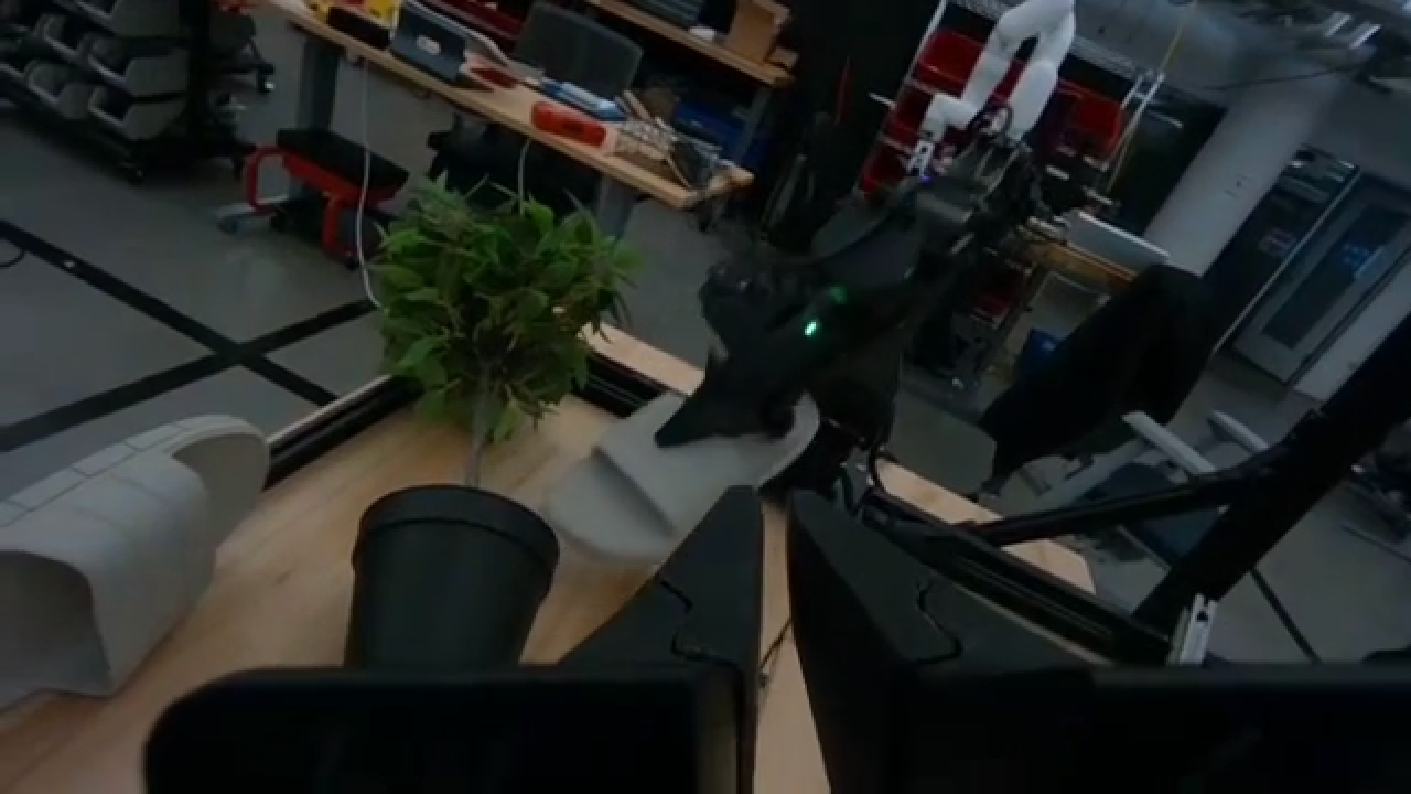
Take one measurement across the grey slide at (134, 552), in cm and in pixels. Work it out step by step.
Actual size ≈ 11.6 cm
Opposite edges: (134, 437), (134, 669)
Size in the image = 669 - 437 = 232 px
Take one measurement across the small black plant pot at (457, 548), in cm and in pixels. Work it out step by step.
Actual size ≈ 10.4 cm
Opposite edges: (356, 572), (547, 589)
Size in the image = √((547 - 356)² + (589 - 572)²) = 192 px
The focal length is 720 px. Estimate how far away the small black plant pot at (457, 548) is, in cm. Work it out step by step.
Distance from the camera = focal length · actual size / size in the image = 720 · 10.4 / 192 = 39.0 cm
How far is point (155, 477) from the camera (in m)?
0.352
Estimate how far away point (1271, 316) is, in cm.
475.7
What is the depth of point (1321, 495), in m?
0.584
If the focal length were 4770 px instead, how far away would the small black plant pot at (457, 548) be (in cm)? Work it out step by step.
Distance from the camera = focal length · actual size / size in the image = 4770 · 10.4 / 192 = 258.4 cm
